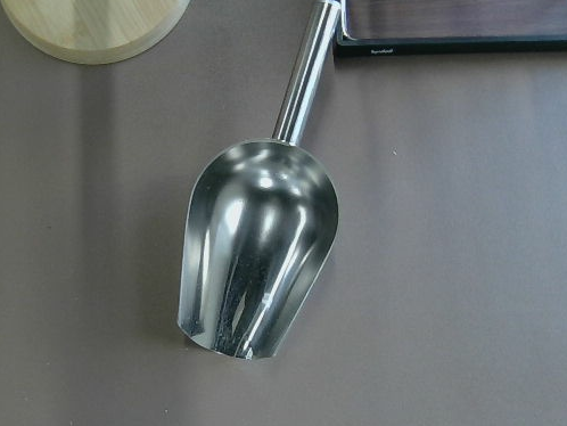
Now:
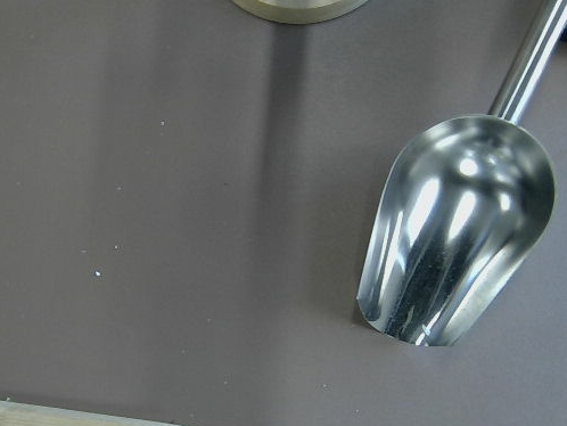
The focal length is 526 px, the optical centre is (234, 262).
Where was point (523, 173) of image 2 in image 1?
[312, 186]
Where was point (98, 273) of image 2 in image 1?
out of view
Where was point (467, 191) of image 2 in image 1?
[268, 206]
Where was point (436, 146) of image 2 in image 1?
[235, 168]
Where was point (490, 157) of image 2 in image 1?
[283, 174]
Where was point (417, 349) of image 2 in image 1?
[248, 362]
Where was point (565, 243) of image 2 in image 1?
[370, 242]
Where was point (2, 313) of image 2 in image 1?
out of view
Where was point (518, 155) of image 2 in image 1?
[305, 171]
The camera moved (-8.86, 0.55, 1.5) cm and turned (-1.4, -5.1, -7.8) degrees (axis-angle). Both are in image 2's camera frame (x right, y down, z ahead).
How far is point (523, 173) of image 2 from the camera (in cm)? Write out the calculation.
Same point in image 1: (312, 186)
Lens distortion: small
Corrected for the turn = (312, 186) rotated by (1.4, 5.1, 7.8) degrees = (372, 186)
Shift in x = 372 - 523 = -151 px
Pixels from centre = 372 - 234 = 138 px
Depth = (focal length * move right - pixels from centre * move ahead) / shift = (526 * (-8.86) - 138 * 1.5) / (-151) = (-4660.36 - 207) / (-151) = -4867.36 / (-151) = 32.2 cm
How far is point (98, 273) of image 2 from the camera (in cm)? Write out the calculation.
Same point in image 1: out of view, so can't triangulate
Depth ≈ 38.0 cm
